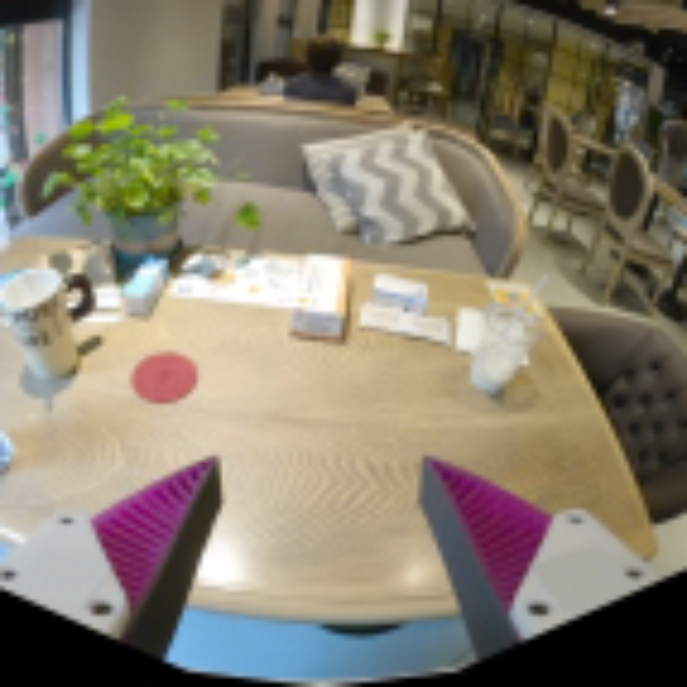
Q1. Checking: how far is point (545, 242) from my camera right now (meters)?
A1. It's about 2.98 meters away.

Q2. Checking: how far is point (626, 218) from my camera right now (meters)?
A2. It's about 2.00 meters away.

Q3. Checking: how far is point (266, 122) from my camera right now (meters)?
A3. It's about 1.45 meters away.

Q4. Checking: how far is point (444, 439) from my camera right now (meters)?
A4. It's about 0.50 meters away.

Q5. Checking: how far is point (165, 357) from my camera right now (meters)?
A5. It's about 0.54 meters away.

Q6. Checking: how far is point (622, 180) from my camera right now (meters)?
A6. It's about 1.99 meters away.

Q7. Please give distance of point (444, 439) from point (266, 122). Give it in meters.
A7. It's about 1.43 meters.

